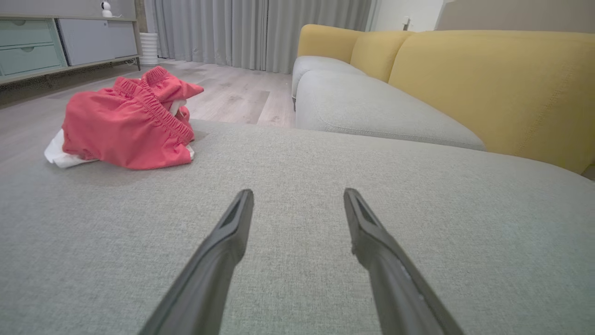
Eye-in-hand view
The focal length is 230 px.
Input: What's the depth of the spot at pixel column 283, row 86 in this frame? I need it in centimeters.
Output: 266.4 cm, roughly.
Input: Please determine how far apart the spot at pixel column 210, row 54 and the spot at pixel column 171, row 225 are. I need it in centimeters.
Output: I'd say 389.9 cm.
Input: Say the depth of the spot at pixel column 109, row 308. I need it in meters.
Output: The depth is 0.146 m.
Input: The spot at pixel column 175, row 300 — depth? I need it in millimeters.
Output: 56 mm from the camera.
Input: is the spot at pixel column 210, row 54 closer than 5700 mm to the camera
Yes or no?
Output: Yes
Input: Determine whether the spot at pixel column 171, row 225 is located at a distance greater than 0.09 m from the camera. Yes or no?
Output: Yes
